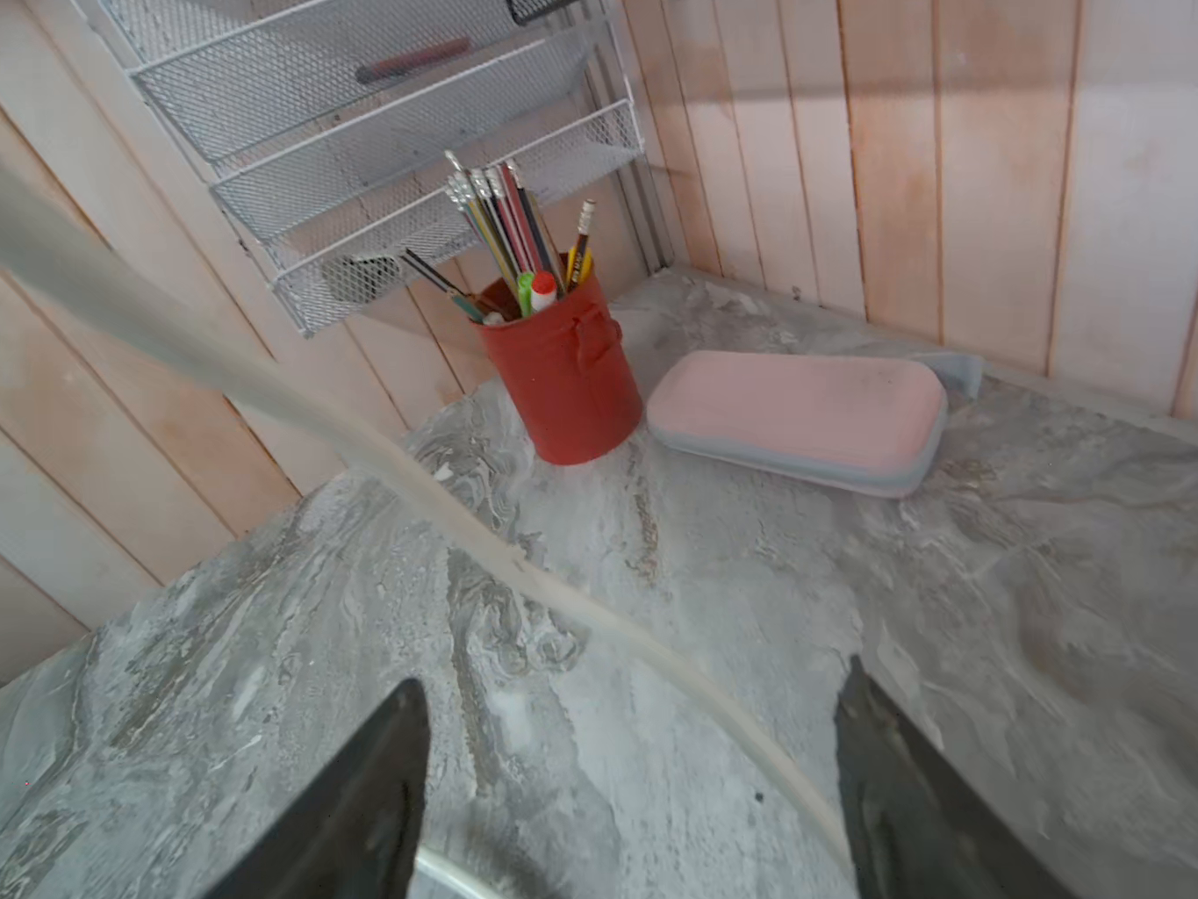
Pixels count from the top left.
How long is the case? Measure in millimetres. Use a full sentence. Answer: Measured along its longest side, the case is about 177 millimetres.
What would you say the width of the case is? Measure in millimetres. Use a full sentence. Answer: To fit around the case, the fingers should spread 77 millimetres.
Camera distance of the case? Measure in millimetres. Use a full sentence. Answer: The camera sees the case at a depth of 332 millimetres.
